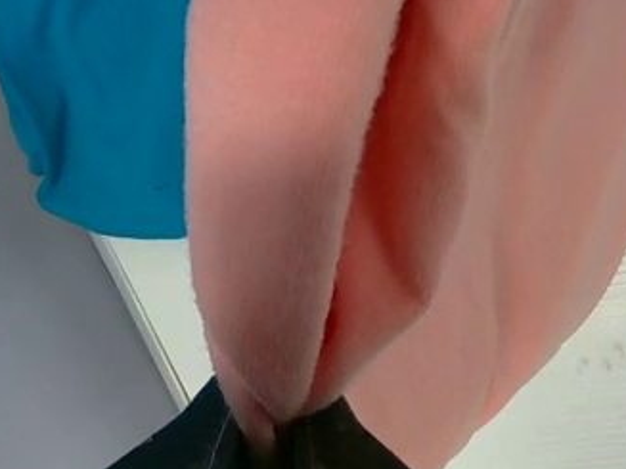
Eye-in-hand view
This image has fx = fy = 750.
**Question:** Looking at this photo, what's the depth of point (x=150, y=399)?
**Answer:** 0.500 meters

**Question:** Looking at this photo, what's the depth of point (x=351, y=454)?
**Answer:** 0.091 meters

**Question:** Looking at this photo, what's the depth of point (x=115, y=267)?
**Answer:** 0.448 meters

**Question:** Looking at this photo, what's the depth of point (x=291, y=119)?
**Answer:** 0.091 meters

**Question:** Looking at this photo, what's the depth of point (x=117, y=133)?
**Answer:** 0.357 meters

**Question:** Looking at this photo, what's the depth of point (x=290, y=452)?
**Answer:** 0.112 meters

